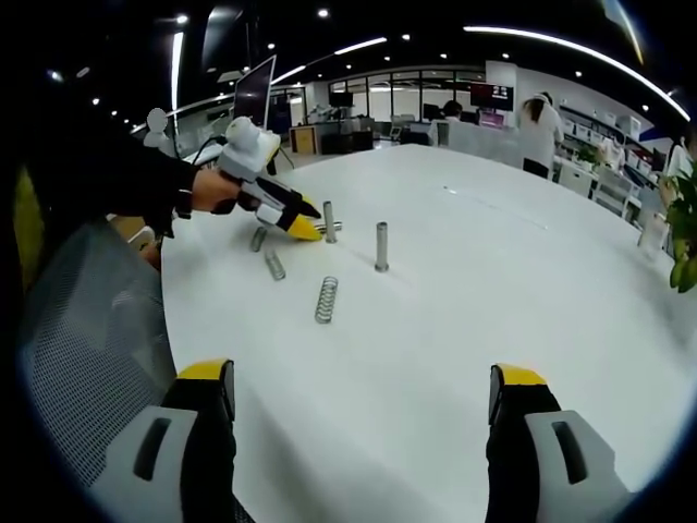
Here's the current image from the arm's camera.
What's the range from the camera to pixel (256, 106)?
A. 9.3 inches B. 20.2 inches C. 4.3 inches D. 2.0 inches
B
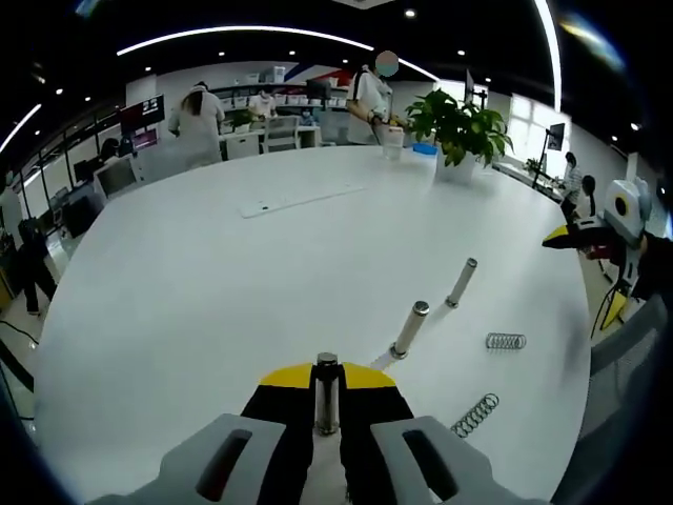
What's the range from the camera to pixel (248, 88)?
A. 87.6 inches B. 54.4 inches C. 141.2 inches
C
